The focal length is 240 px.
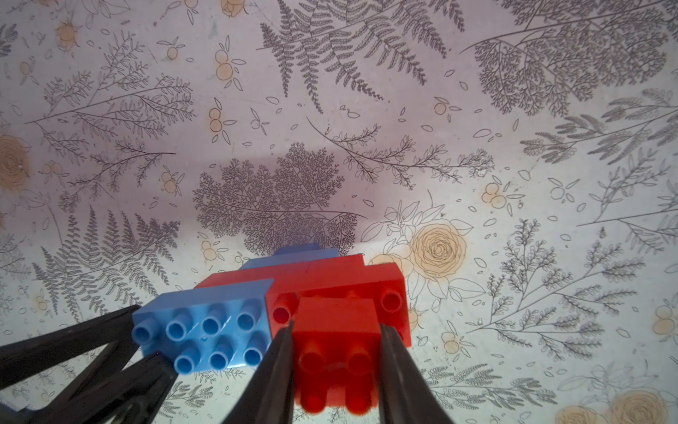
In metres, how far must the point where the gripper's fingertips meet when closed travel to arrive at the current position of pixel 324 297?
0.019

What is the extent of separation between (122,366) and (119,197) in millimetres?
131

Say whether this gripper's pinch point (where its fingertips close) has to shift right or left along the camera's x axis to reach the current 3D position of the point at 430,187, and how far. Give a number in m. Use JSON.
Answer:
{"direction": "right", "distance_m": 0.062}

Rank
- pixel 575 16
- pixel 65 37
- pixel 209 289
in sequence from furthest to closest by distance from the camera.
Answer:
pixel 65 37 → pixel 575 16 → pixel 209 289

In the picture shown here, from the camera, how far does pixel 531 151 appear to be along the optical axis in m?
0.156

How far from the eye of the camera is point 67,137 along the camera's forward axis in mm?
195

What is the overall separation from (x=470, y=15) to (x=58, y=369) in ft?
1.449

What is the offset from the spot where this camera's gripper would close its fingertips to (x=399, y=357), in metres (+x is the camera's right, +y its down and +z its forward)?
(0.015, -0.007, -0.020)

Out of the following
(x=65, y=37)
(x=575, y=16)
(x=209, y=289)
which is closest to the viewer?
(x=209, y=289)

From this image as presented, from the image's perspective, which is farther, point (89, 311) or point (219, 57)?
point (89, 311)

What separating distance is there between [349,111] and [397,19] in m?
0.061

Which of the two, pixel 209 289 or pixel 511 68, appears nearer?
pixel 209 289

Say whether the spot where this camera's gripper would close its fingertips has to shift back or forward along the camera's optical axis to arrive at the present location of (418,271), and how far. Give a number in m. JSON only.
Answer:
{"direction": "forward", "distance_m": 0.080}

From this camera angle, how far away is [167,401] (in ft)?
0.713

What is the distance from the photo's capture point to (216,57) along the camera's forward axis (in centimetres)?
17.2

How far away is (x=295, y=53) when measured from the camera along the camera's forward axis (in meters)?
0.165

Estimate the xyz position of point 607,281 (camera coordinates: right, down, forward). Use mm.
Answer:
(184, 46, 161)

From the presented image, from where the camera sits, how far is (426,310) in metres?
0.178

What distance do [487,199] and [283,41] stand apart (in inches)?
6.83

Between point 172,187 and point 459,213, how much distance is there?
218 mm

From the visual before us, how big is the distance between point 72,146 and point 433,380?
1.114 ft

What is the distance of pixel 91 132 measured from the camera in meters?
0.191

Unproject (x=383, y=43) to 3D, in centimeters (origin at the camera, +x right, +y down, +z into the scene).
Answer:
(3.2, -10.1, 15.8)

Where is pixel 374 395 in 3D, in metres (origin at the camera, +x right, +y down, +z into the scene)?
(0.013, 0.058, 0.078)

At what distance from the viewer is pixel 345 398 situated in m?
0.078

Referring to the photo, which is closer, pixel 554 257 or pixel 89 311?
pixel 554 257

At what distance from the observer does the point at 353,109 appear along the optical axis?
6.51 inches
